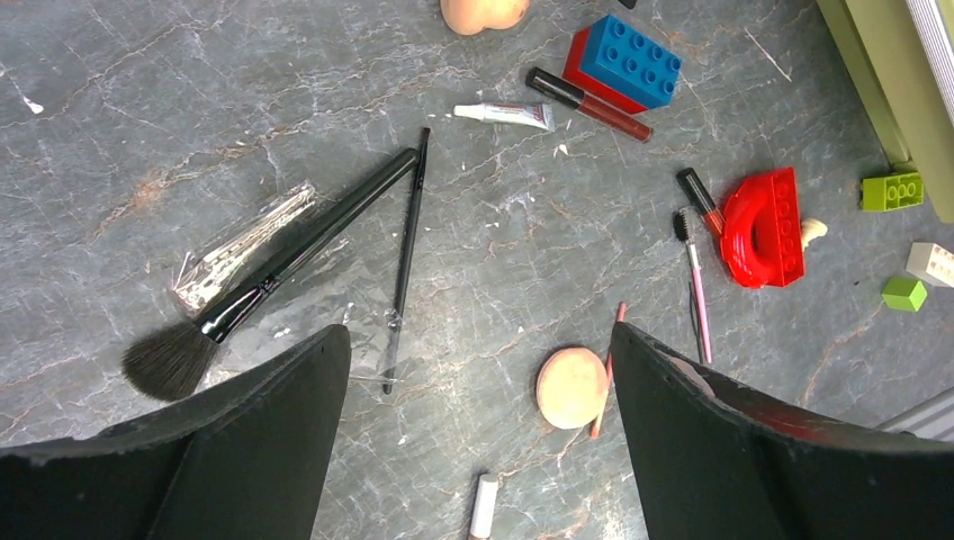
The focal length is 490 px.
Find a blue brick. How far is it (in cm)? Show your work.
Location: (627, 62)
Opposite edges: (588, 38), (675, 86)
Apparent size = √((675 − 588)² + (86 − 38)²) = 99 px
Actual size ≈ 6.6 cm
Depth = focal length × actual size ÷ apparent size = 490 × 6.6 ÷ 99 = 32.7 cm
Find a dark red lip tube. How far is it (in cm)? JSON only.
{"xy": [545, 81], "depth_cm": 31.2}
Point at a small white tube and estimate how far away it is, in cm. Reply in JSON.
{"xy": [495, 113], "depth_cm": 30.5}
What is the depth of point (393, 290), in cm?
29.9
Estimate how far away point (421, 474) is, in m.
0.319
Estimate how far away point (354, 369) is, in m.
0.294
